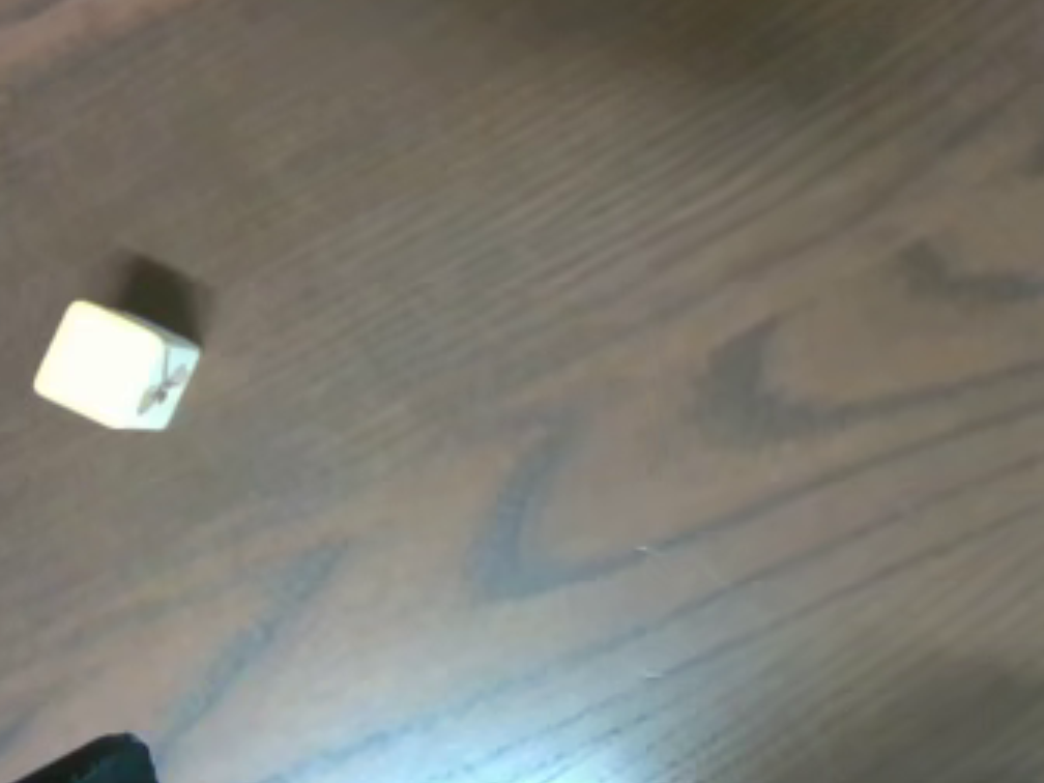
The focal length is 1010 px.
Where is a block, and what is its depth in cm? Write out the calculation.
Location: (119, 368)
Edge pixels: (94, 421), (139, 322)
Span in the image = sqrt((139 - 94)^2 + (421 - 322)^2) = 109 px
Physical span: about 3.2 cm
Distance = focal length * physical span / span in the image = 1010 * 3.2 / 109 = 29.7 cm
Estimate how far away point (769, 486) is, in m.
0.33
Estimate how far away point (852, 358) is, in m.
0.33
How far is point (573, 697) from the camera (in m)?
0.33
